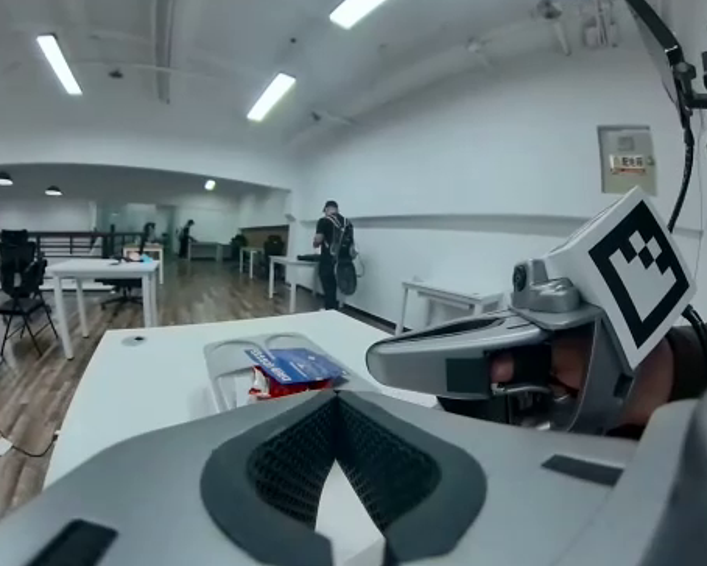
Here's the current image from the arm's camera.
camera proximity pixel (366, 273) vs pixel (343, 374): pixel (343, 374)
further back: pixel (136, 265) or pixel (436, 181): pixel (436, 181)
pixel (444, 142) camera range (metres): 2.25
